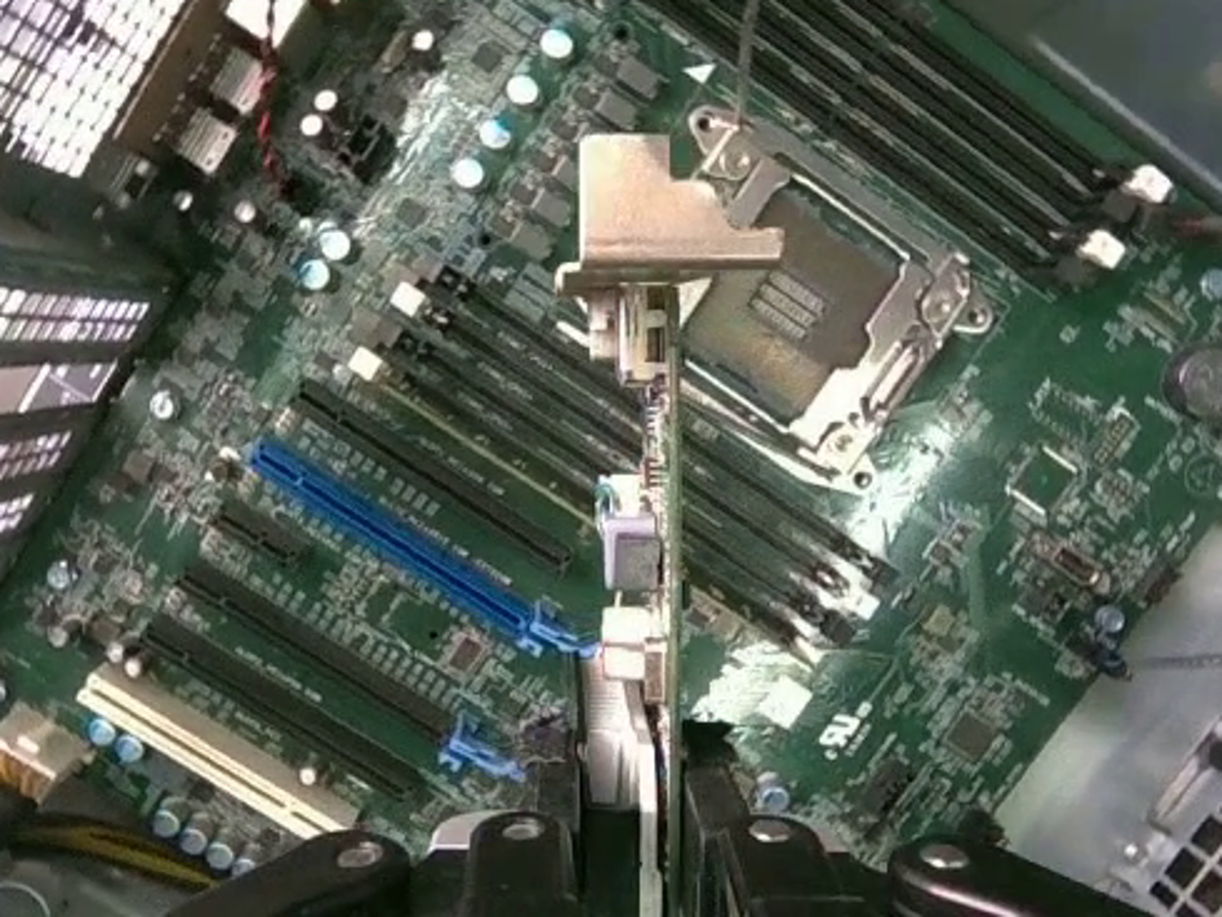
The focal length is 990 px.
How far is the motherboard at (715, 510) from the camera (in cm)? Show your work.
Real size: about 30.3 cm
Edges: (158, 156), (1056, 728)
Size in the image = sqrt((1056 - 158)^2 + (728 - 156)^2) = 1065 px
Distance = focal length * real size / size in the image = 990 * 30.3 / 1065 = 28.2 cm
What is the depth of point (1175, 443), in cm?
28.4
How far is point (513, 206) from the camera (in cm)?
27.0
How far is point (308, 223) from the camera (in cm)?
27.0
